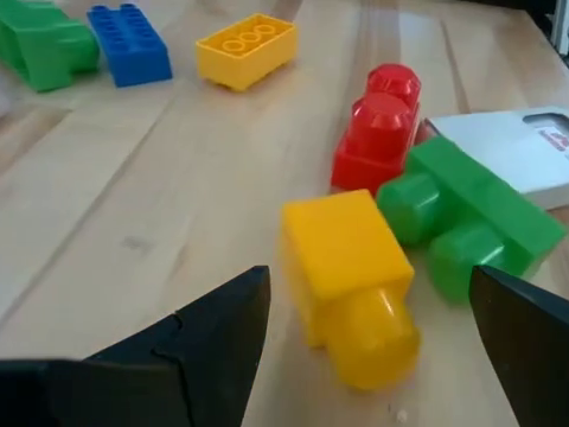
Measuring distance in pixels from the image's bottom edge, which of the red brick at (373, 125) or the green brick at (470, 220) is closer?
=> The green brick
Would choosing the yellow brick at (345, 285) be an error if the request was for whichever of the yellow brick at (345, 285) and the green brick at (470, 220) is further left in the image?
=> No
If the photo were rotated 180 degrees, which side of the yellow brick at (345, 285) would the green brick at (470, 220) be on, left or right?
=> Left
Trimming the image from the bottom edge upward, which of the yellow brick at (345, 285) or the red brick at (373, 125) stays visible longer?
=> The red brick
